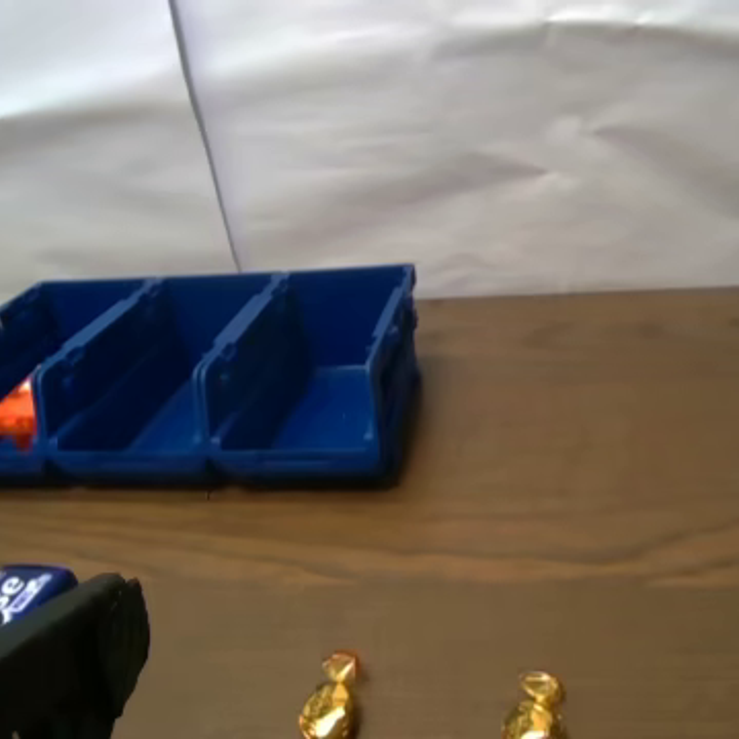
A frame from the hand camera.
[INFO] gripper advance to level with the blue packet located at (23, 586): 0.15 meters
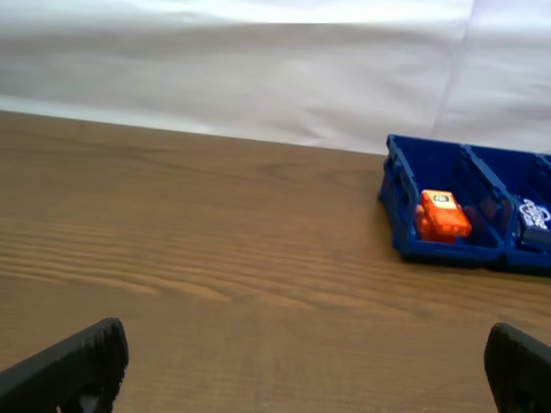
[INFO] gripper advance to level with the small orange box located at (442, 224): 0.27 meters
